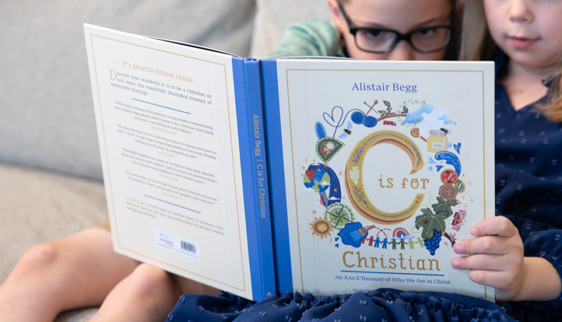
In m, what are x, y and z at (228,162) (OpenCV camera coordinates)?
(-0.07, 0.00, 0.90)

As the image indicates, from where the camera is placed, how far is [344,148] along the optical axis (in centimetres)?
85

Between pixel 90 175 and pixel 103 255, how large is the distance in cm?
54

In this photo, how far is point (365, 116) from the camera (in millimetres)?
833

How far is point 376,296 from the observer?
2.90 ft

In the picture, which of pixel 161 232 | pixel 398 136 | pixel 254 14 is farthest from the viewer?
pixel 254 14

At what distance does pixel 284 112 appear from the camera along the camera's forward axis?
0.85m

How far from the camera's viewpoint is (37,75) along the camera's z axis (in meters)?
1.67

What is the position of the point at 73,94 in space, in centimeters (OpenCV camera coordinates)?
(-49, -16, 164)

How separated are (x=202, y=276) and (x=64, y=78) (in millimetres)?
834

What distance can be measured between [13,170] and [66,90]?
0.23 metres

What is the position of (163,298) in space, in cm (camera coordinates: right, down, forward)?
(-18, 21, 105)

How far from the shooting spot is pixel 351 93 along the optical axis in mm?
829

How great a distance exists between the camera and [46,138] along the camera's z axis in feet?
5.53

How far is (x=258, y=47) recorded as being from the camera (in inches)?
59.1

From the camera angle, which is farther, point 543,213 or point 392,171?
point 543,213

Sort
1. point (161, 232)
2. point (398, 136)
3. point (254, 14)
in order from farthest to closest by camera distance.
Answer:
point (254, 14), point (161, 232), point (398, 136)

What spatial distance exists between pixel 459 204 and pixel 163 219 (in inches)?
16.8

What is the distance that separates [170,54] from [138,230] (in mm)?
310

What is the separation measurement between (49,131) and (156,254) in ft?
2.47

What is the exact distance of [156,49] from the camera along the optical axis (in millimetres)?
898

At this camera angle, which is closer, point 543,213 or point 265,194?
point 265,194

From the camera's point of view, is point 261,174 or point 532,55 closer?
point 261,174
